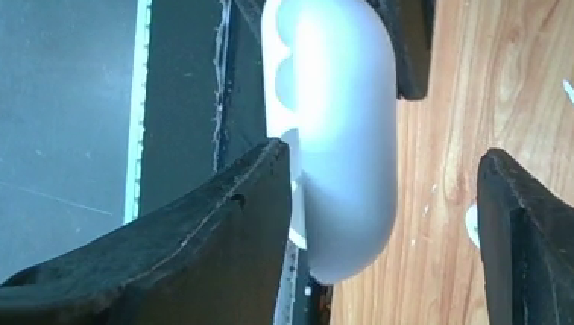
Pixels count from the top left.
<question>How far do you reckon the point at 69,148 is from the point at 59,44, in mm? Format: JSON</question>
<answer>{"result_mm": 62}</answer>
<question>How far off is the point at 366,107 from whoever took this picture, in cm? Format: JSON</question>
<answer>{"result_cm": 13}</answer>
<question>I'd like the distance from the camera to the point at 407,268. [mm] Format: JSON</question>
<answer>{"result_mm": 300}</answer>
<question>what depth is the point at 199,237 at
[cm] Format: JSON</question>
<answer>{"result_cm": 10}</answer>
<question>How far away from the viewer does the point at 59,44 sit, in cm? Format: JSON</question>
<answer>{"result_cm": 41}</answer>
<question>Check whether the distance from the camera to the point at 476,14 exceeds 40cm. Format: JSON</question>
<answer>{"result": false}</answer>
